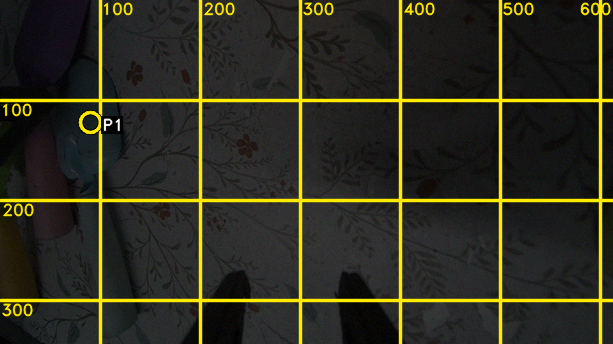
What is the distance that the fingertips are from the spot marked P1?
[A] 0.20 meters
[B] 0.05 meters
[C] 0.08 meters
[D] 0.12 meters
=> [A]
